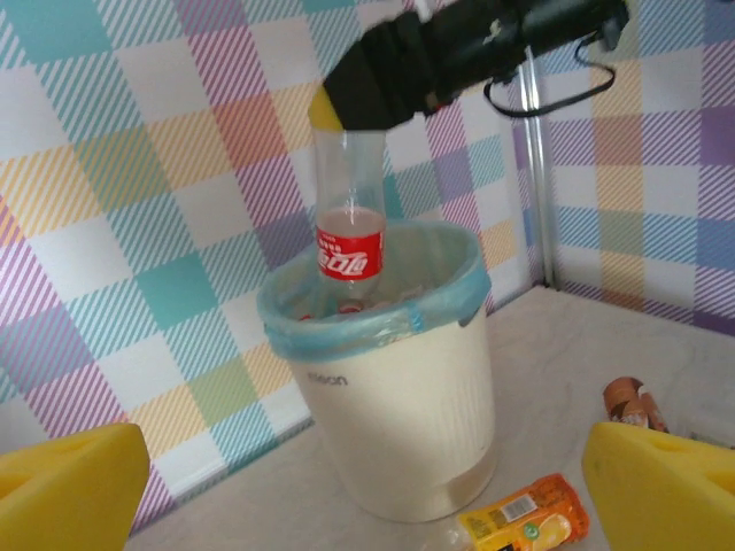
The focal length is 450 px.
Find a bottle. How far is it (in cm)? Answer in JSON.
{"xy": [350, 206], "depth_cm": 33.4}
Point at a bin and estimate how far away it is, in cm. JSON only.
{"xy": [394, 379], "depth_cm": 43.6}
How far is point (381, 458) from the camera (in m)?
0.496
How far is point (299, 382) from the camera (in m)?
0.502
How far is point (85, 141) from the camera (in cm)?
53.7
